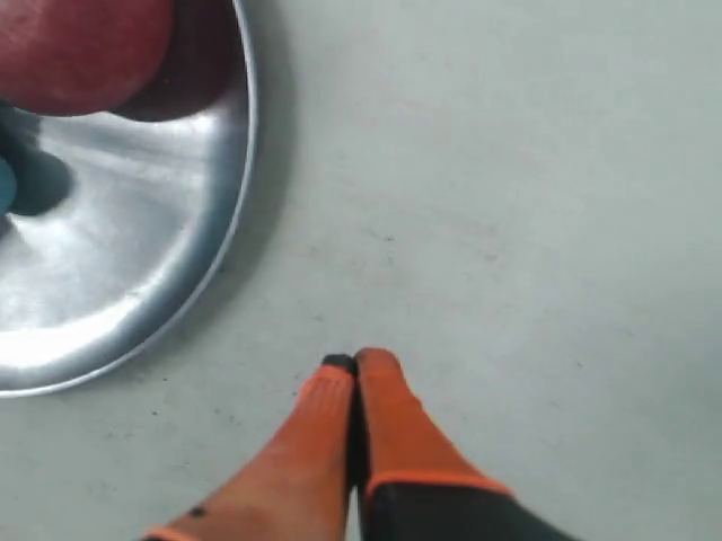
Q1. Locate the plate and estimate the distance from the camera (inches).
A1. 124,259, 10 inches

